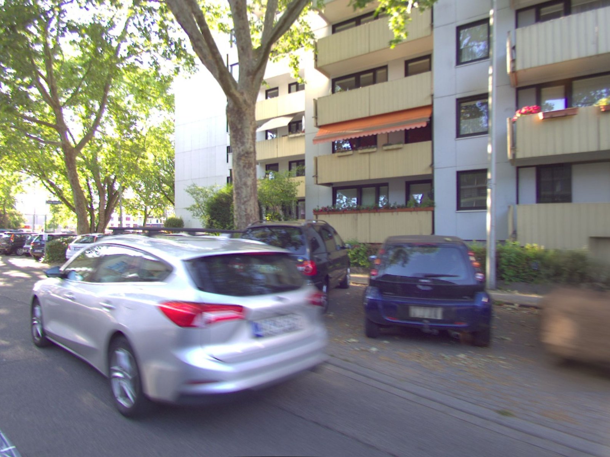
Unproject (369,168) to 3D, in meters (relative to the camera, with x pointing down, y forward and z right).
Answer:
(-2.55, 16.93, 2.82)

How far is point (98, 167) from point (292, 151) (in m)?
25.3

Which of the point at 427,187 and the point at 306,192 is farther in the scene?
the point at 306,192

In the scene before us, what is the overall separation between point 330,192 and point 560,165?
31.7 ft

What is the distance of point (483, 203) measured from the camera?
14713 mm

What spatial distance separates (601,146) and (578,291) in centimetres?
1123

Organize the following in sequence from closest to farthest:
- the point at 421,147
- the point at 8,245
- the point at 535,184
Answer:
the point at 535,184, the point at 421,147, the point at 8,245

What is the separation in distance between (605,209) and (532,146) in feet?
8.59

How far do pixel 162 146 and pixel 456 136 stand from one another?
40.4 metres

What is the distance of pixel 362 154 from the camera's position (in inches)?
673

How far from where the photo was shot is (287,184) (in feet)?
65.9

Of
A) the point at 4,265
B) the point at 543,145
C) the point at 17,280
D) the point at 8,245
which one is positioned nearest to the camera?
the point at 17,280

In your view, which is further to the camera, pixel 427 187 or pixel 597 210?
pixel 427 187

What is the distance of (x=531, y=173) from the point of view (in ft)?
45.9

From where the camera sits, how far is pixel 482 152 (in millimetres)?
14669

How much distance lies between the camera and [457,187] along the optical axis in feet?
49.6

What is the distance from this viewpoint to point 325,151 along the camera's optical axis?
19927 millimetres

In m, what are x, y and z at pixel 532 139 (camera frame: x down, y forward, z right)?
(-2.71, 12.39, 7.06)

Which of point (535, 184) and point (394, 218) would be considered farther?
point (394, 218)

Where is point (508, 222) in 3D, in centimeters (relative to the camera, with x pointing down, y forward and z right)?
(-21, 1428, 730)

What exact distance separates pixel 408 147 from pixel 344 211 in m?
3.80

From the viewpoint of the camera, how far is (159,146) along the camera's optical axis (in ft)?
154

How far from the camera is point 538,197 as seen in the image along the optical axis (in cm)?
1394
